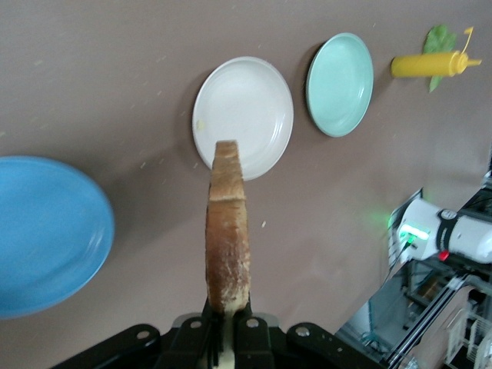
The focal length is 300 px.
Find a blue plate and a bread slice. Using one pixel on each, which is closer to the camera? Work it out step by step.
Blue plate: pixel (57, 223), depth ≈ 38.8 cm
Bread slice: pixel (226, 228), depth ≈ 12.1 cm
Compare the depths: 12.1 < 38.8
Closer: bread slice
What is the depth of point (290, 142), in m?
0.599
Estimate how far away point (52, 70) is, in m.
0.350
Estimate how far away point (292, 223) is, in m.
0.666
